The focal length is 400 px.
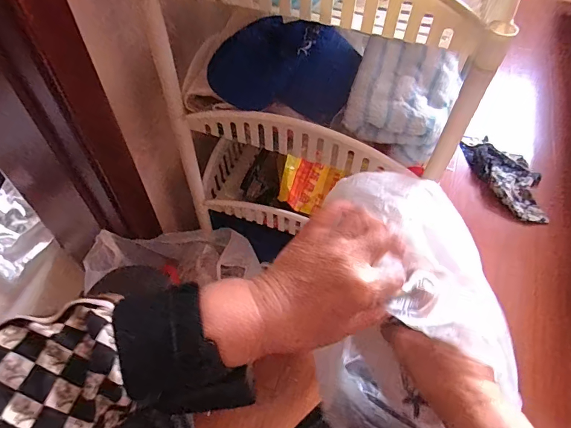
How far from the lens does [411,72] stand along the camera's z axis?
0.53 metres

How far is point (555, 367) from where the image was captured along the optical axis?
90.6 cm

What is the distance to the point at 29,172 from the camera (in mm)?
1079

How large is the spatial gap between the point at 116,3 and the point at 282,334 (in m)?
0.45

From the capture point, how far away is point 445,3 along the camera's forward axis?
1.156 feet

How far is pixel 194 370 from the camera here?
0.934 feet

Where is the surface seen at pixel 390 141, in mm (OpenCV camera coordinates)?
(136, -94, 513)

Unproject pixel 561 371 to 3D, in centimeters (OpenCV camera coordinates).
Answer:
(62.6, 35.8, 89.6)

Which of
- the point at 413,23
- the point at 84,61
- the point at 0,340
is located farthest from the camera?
the point at 84,61

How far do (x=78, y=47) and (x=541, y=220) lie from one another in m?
1.19

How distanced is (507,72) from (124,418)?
1.85m

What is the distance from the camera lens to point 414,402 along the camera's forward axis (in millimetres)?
345

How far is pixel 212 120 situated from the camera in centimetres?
57.0

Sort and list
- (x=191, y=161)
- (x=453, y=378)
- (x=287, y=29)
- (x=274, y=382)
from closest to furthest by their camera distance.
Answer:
(x=453, y=378) < (x=287, y=29) < (x=191, y=161) < (x=274, y=382)

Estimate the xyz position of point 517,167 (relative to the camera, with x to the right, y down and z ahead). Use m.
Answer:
(0.721, -0.145, 1.228)

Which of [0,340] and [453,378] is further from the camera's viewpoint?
[453,378]

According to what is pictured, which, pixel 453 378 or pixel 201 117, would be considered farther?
pixel 201 117

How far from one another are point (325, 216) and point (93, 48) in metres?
0.36

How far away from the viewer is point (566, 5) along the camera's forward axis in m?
1.87

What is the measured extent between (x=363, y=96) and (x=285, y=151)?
0.13 metres

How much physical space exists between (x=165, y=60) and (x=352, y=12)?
241 mm

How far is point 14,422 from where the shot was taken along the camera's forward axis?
218 mm

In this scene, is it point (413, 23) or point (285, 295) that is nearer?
point (285, 295)
